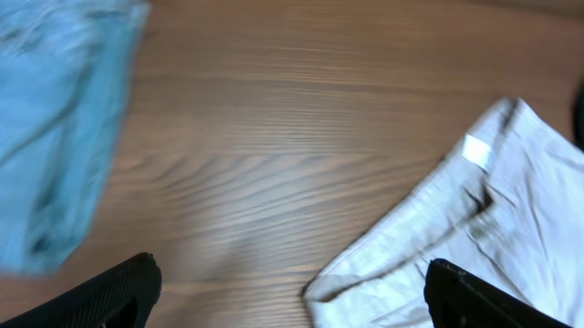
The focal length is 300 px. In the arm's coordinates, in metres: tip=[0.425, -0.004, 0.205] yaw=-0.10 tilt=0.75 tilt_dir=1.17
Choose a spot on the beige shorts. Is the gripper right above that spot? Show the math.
Beige shorts: at (489, 217)
Going straight down, the gripper lands at: (235, 249)
Gap right in the picture ≈ 0.327 m
Gap up in the picture ≈ 0.041 m
Picture right, in the arm's axes = (cos(yaw), sin(yaw)) = (cos(-0.10), sin(-0.10)) = (0.995, -0.100)
Picture up, in the arm's axes = (-sin(yaw), cos(yaw)) = (0.100, 0.995)
Move = gap right × picture right + gap up × picture up = 0.327 × (0.995, -0.100) + 0.041 × (0.100, 0.995) = (0.329, 0.008) m
Goal = tip + move = (0.425, -0.004) + (0.329, 0.008) = (0.754, 0.004) m
Distance to move = √(0.329² + 0.008²) = 0.329 m
Lined up (within 0.02 m)? 0.329 ≥ 0.02, so no
